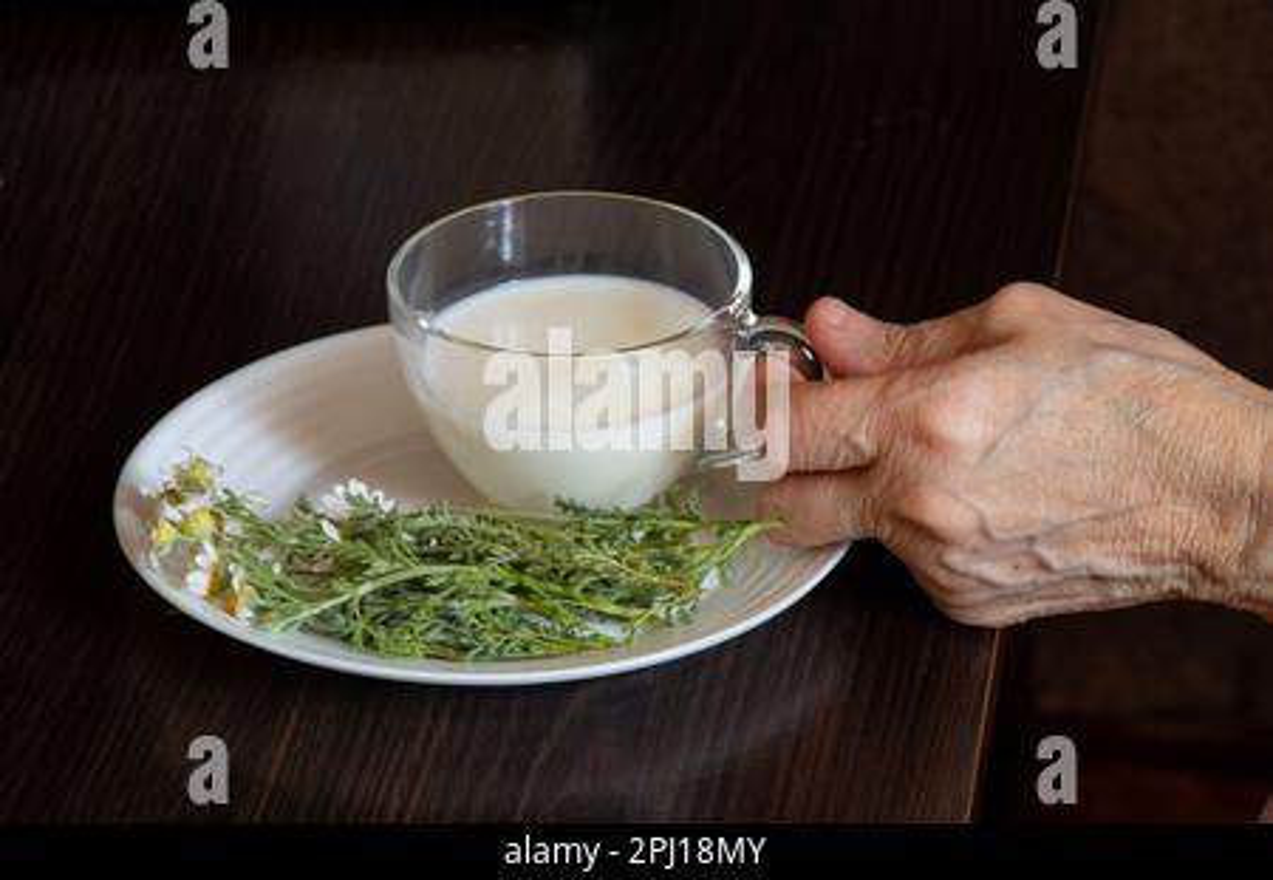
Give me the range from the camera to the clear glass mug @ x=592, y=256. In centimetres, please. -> Depth: 93.4 cm.
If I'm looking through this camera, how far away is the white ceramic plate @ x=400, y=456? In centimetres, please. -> It's roughly 93.4 cm from the lens.
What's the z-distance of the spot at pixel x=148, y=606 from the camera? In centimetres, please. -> 87.5 cm or so.
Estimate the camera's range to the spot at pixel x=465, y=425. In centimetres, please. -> I'd estimate 87.3 cm.
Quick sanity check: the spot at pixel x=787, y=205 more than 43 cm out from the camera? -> yes
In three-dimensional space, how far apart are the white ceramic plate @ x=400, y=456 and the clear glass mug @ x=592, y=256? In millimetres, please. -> Around 77 mm.
